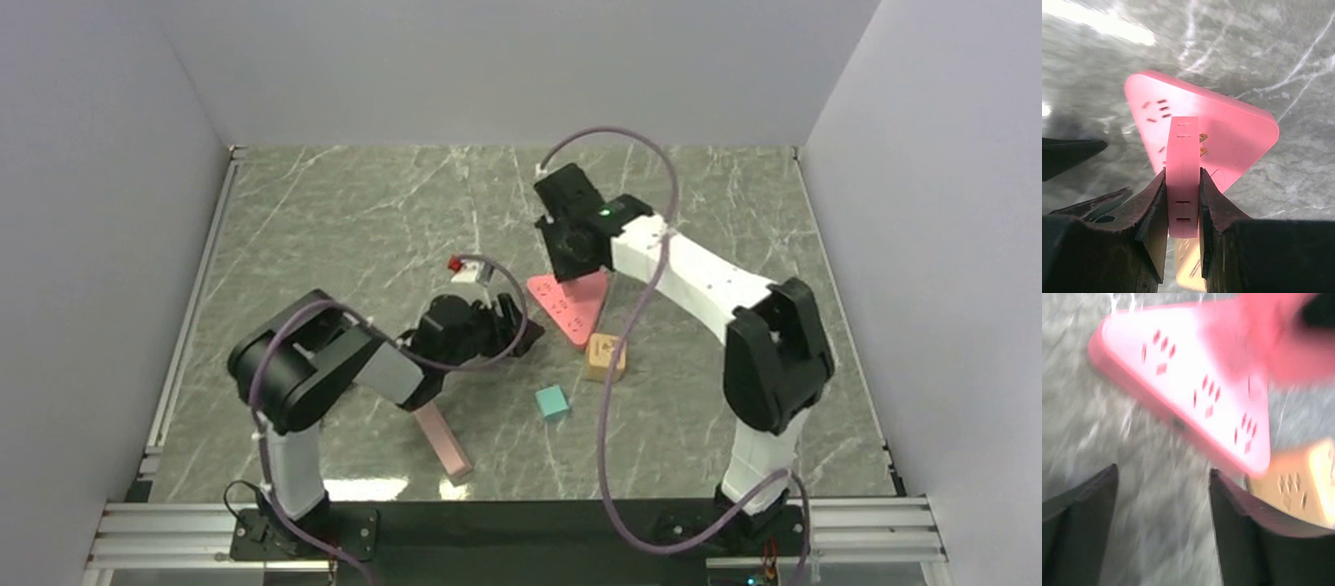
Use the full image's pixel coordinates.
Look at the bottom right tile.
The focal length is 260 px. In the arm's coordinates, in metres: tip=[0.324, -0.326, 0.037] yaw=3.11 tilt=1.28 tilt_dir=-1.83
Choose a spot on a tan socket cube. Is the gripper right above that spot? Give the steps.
Tan socket cube: pixel (1302, 483)
Where the gripper would land: (1143, 478)
Offset right in the image ≈ 0.103 m
Offset up in the image ≈ 0.000 m
Image right, in the arm's axes = (cos(yaw), sin(yaw)) = (cos(3.11), sin(3.11)) = (-1.000, 0.032)
Image up, in the arm's axes = (-sin(yaw), cos(yaw)) = (-0.032, -1.000)
Move = offset right × image right + offset up × image up = 0.103 × (-1.000, 0.032) + 0.000 × (-0.032, -1.000) = (-0.103, 0.003) m
Goal = tip + move = (0.324, -0.326) + (-0.103, 0.003) = (0.221, -0.323) m
Length of the move = √((-0.103)² + 0.003²) = 0.103 m
Lined up (within 0.02 m)? 0.103 ≥ 0.02, so no
